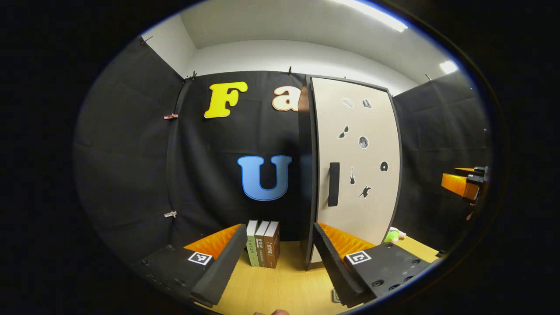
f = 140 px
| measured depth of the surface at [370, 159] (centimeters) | 42 |
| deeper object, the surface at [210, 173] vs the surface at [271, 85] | surface at [271, 85] |
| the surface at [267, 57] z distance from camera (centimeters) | 89 |
